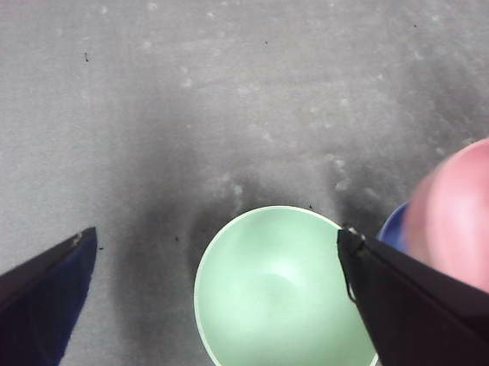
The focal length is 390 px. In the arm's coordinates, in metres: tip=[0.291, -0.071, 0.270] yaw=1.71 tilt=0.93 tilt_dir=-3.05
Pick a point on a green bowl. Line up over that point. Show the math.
Green bowl: pixel (274, 305)
Going straight down, the gripper lands at: (200, 333)
Error right in the image ≈ 0.069 m
Error up in the image ≈ 0.034 m
Image right, in the arm's axes = (cos(yaw), sin(yaw)) = (cos(1.71), sin(1.71)) = (-0.139, 0.990)
Image up, in the arm's axes = (-sin(yaw), cos(yaw)) = (-0.990, -0.139)
Move = error right × image right + error up × image up = 0.069 × (-0.139, 0.990) + 0.034 × (-0.990, -0.139) = (-0.043, 0.064) m
Goal = tip + move = (0.291, -0.071) + (-0.043, 0.064) = (0.248, -0.007) m
Length of the move = √((-0.043)² + 0.064²) = 0.077 m
Lined up before the move (within 0.02 m)? 0.077 ≥ 0.02, so no
